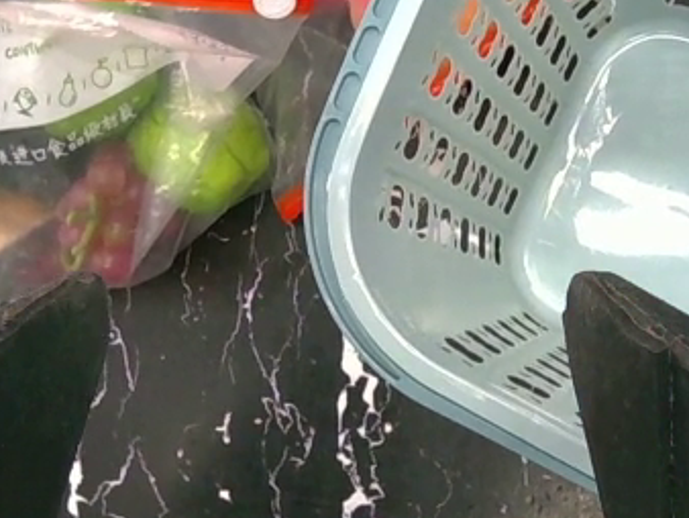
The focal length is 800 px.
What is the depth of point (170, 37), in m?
0.321
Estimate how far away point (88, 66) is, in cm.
32.3
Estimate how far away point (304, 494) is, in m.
0.405
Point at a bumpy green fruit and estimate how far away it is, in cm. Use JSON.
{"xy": [200, 147], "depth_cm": 37.9}
